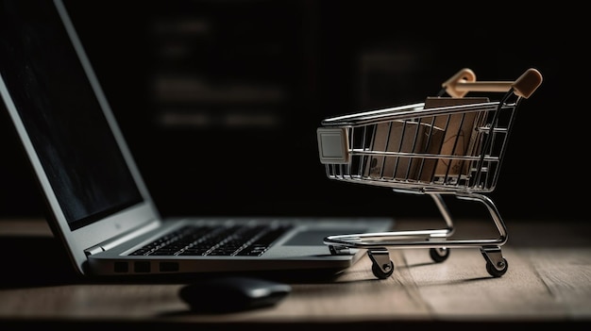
**Question:** Estimate the camera's range to the laptop trackpad at column 317, row 236. [m] Just the number.
**Answer:** 1.090

**Question:** depth of the shopping cart handle at column 473, row 85
[m] Just the number.
**Answer:** 0.984

**Question:** Can you tell how far the laptop keyboard at column 214, row 241 is from the camera? [m] Just the number.
**Answer:** 1.023

